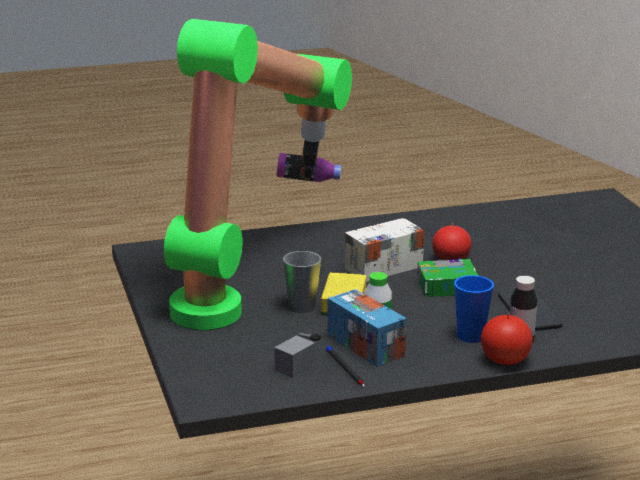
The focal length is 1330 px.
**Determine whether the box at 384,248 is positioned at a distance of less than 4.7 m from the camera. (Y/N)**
Y

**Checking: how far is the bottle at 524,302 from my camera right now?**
about 2.21 m

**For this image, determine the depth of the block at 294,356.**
about 2.12 m

